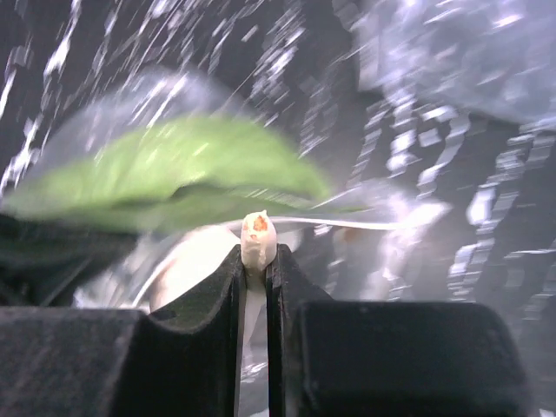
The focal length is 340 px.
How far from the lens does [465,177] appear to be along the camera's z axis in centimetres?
25.0

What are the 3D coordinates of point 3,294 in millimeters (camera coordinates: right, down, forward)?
(-148, 44, 181)

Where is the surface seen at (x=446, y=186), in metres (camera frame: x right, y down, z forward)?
(0.124, -0.019, 0.251)

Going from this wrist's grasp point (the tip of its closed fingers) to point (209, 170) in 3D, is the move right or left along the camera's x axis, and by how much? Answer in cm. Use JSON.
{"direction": "left", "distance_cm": 4.0}

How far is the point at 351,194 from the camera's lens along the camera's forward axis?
25.8cm

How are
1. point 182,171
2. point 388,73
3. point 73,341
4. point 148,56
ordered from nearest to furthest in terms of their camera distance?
1. point 73,341
2. point 182,171
3. point 388,73
4. point 148,56

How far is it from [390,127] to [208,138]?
0.135 meters

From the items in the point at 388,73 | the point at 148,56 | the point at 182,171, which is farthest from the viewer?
the point at 148,56

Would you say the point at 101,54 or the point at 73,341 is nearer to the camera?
the point at 73,341

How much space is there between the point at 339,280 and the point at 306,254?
0.031 m

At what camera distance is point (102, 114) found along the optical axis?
28.2 cm

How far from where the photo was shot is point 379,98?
0.851 feet

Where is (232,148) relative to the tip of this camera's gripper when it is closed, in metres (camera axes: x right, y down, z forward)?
(-0.024, -0.061, 0.091)

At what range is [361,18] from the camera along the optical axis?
0.866ft

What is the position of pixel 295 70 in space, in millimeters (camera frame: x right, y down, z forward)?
(13, -110, 267)

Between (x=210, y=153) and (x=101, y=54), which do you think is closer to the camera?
(x=210, y=153)

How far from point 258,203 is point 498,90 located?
0.196m

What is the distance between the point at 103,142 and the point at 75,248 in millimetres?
105

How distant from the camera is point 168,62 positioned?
27.9 cm

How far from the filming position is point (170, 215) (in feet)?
0.832

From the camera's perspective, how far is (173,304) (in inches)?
3.23

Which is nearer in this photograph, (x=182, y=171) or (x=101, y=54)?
(x=182, y=171)

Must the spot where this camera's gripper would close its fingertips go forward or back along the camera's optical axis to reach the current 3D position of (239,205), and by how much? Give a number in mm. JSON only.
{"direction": "forward", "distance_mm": 98}

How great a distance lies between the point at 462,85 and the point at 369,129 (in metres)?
0.076

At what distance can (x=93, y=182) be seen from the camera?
0.781 ft

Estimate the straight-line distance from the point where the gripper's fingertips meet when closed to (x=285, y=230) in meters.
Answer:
0.111

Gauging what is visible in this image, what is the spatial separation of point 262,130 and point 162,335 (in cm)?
22.7
